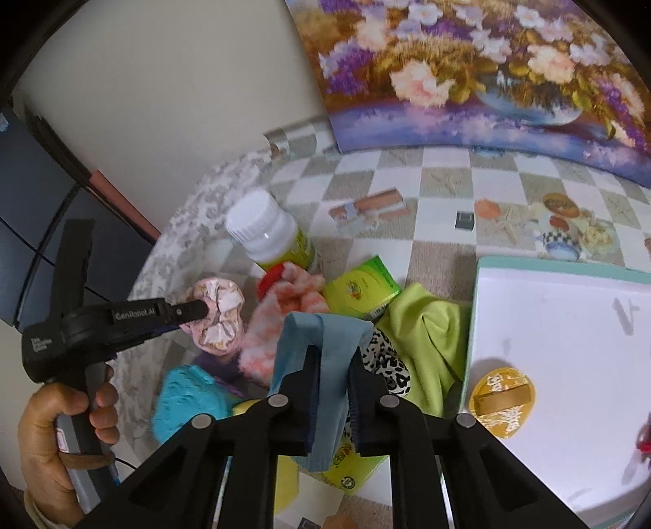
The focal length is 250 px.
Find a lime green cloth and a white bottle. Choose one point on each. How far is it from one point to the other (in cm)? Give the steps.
Lime green cloth: pixel (426, 327), depth ≈ 18.1 cm
White bottle: pixel (267, 232), depth ≈ 21.1 cm
Offset in the image plane ≈ 15.1 cm
Depth offset = 21.1 − 18.1 = 3.0 cm
Straight-line distance = √(offset in the image plane² + depth offset²) = √(15.1² + 3.0²) = 15.4 cm
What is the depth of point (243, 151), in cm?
57.1
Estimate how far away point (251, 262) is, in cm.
33.0
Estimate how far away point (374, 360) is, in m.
0.181
